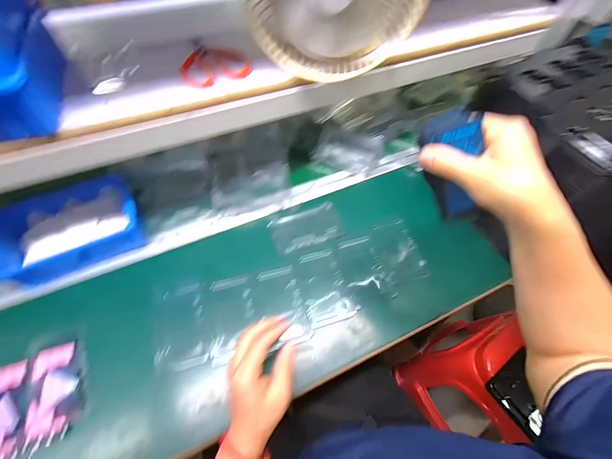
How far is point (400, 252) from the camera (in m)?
0.505
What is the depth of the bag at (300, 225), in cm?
52.0
